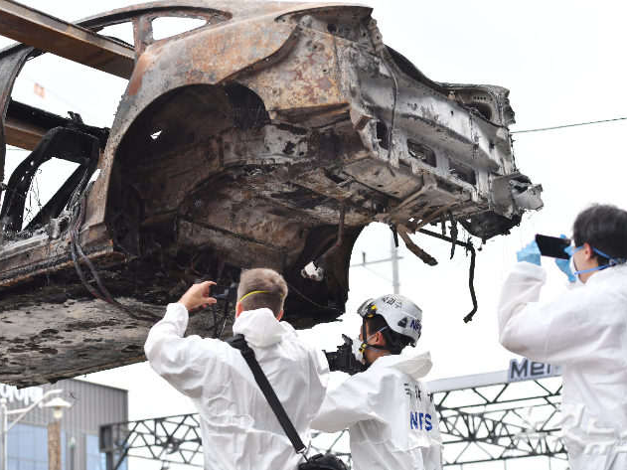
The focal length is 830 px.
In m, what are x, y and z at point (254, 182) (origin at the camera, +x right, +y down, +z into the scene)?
(-0.31, -0.28, 4.34)

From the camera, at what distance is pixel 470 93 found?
489cm

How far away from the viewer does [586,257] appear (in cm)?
293

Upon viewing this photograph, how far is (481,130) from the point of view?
453 centimetres

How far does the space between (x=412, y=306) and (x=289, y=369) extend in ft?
3.97

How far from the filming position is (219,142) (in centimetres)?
427

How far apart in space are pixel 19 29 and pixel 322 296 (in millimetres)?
2519

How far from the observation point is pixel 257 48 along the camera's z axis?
3.82 m

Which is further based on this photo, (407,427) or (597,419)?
(407,427)

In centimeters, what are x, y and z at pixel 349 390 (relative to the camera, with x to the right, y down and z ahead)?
(17, 75, 400)

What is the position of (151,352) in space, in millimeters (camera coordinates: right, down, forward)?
(-635, 459, 3236)

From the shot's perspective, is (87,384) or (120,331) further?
(87,384)

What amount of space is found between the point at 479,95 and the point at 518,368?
12.2 metres

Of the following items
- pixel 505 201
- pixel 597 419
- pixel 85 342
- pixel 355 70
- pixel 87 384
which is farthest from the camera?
pixel 87 384

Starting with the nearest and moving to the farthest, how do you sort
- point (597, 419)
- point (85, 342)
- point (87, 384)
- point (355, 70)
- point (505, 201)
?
1. point (597, 419)
2. point (355, 70)
3. point (505, 201)
4. point (85, 342)
5. point (87, 384)

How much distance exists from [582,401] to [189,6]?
2839 mm

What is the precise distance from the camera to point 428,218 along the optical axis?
4.52 m

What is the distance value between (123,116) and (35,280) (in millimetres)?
1040

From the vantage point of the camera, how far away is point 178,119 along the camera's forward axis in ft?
14.6

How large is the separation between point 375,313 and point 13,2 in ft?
8.95

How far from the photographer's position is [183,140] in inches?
175

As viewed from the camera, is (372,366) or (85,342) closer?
(372,366)

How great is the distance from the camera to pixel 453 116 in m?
4.33
